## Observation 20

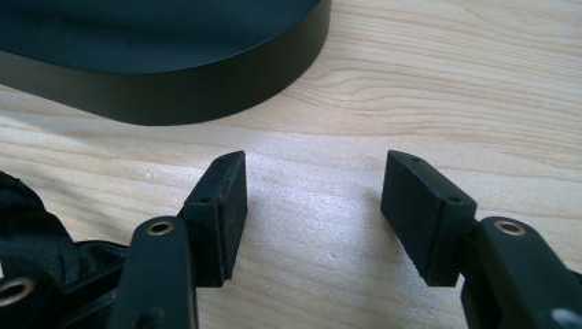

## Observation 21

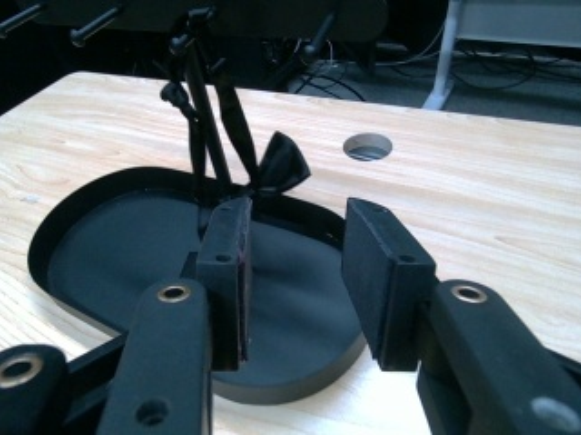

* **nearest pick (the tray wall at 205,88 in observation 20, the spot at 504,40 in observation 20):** The tray wall at 205,88 in observation 20
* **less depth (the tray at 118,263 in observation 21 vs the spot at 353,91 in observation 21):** The tray at 118,263 in observation 21
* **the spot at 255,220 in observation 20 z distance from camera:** 107 millimeters
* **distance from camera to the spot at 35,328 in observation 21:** 296 millimeters
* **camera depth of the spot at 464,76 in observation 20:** 142 millimeters
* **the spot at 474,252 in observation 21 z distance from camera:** 304 millimeters
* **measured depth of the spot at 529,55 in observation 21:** 1700 millimeters
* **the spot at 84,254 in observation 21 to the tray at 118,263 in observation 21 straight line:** 40 millimeters
